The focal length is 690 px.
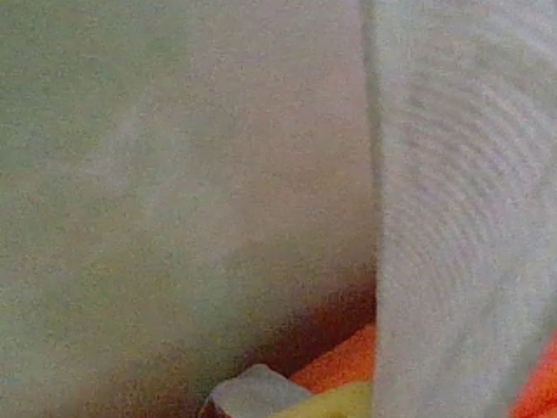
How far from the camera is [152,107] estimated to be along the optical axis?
0.066 meters

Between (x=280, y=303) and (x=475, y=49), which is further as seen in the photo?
(x=280, y=303)

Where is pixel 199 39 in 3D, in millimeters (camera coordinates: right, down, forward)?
(-7, -15, 62)

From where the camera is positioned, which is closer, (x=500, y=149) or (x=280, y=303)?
(x=500, y=149)

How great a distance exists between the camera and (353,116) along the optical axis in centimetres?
8.2

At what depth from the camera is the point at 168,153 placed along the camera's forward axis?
0.073 metres

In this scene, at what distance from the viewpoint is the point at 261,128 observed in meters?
0.076

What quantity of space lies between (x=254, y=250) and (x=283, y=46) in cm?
3.7

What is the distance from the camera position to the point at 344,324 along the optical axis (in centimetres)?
13.8

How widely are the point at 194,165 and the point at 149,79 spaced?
15 mm

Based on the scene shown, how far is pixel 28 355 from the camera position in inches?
3.62

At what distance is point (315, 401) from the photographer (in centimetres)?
8.4

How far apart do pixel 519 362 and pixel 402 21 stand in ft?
0.101

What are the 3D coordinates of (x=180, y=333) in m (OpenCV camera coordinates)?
(-0.014, 0.018, 0.107)

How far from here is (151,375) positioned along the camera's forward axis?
0.114m

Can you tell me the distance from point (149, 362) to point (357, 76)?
2.30 inches

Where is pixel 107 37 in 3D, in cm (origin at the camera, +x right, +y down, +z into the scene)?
(-1.4, -1.4, 5.7)

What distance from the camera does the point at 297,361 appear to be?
0.142m

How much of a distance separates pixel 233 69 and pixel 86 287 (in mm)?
34
